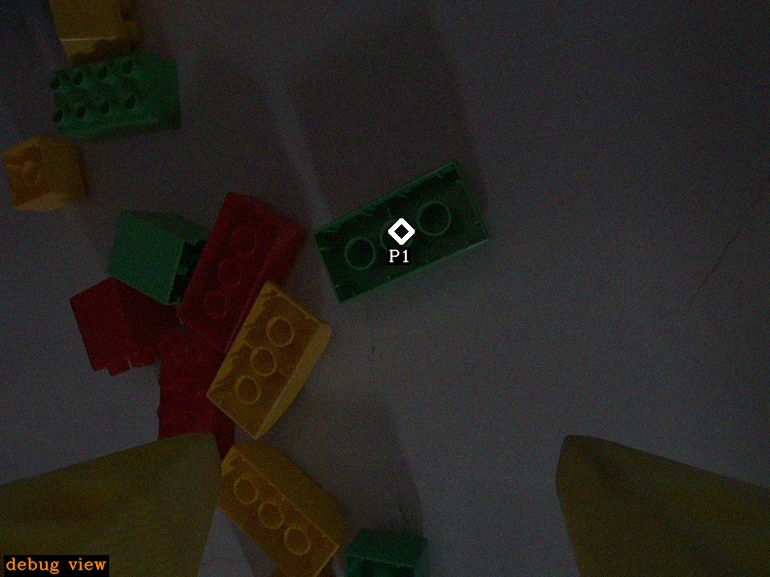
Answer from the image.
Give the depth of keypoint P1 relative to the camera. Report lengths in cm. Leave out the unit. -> 18.2
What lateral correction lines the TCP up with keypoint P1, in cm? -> right by 0.5
